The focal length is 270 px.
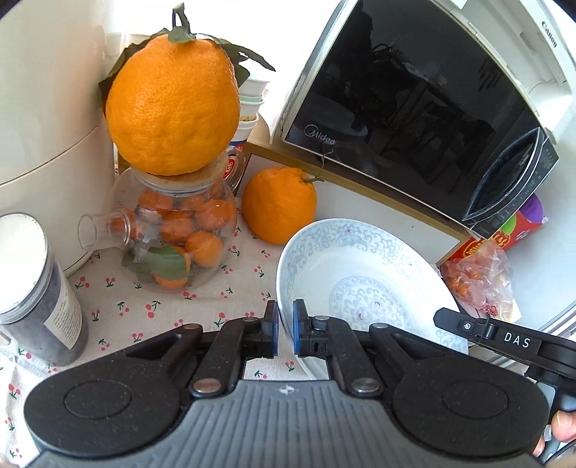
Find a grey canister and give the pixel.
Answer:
[32, 288]

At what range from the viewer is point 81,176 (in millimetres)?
151

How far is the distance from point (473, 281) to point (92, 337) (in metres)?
0.745

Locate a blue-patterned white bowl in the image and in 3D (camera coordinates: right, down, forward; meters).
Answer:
(360,284), at (0.059, 0.032, 0.206)

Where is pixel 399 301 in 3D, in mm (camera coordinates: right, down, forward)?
(96, 49, 211)

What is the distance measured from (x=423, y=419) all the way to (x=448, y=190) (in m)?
0.382

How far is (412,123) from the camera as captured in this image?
10.56 inches

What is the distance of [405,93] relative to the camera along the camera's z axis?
242mm

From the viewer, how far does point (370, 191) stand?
39.5 cm

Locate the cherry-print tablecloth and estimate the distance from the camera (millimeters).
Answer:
[151,306], 223 millimeters

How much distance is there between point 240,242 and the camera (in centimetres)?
31.6

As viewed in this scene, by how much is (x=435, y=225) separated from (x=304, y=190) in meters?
0.302

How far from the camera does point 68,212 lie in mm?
149

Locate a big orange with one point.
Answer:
[173, 108]

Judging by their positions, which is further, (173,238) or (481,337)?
(173,238)

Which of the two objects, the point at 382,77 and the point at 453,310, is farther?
the point at 382,77

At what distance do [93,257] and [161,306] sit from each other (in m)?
0.094

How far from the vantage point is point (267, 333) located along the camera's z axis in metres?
0.100

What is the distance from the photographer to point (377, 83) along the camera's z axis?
235 mm

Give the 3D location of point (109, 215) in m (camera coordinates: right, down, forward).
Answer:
(-0.134, -0.022, 0.172)

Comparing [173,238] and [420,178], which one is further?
[420,178]
